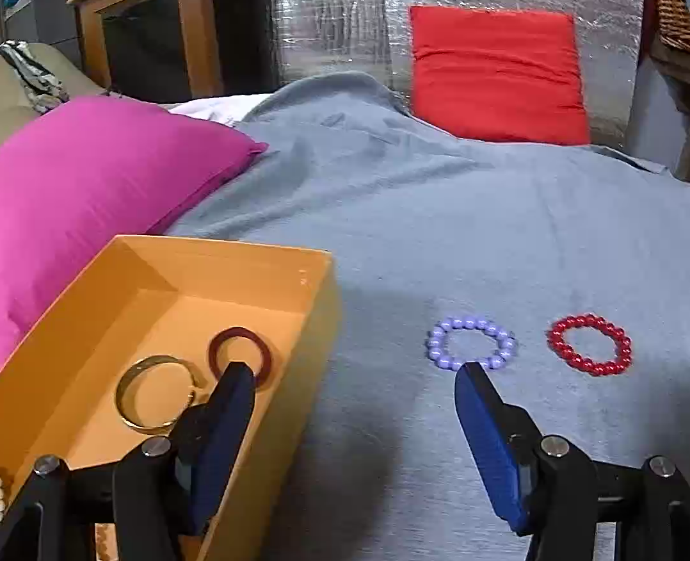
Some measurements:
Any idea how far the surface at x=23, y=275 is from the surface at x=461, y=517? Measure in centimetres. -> 36.8 centimetres
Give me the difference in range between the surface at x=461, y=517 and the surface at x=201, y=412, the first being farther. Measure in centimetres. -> 7.4 centimetres
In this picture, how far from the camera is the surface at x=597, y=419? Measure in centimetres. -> 20.1 centimetres
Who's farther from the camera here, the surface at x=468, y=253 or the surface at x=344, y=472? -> The surface at x=468, y=253
